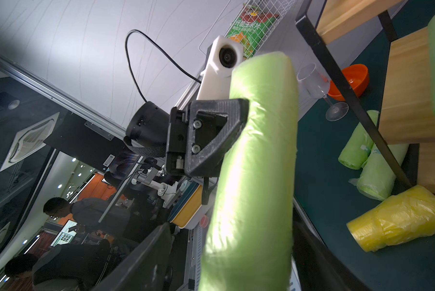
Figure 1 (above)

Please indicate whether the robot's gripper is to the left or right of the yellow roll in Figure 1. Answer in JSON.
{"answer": "left"}
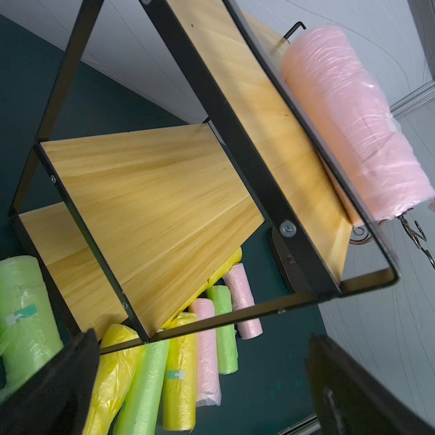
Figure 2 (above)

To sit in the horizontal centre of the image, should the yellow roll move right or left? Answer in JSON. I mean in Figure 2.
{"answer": "right"}
